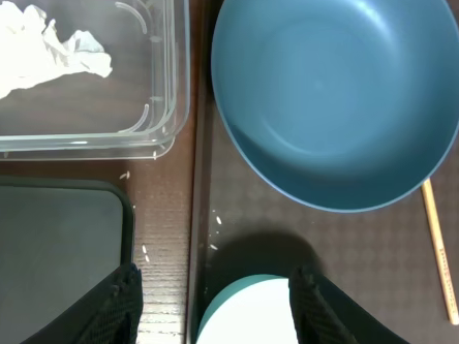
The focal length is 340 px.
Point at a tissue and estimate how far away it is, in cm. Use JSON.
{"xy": [10, 38], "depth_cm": 20.6}
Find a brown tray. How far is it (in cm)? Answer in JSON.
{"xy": [369, 248], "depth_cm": 29.6}
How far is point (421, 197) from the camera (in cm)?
30.7
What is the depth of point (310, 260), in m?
0.286
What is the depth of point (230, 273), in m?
0.272
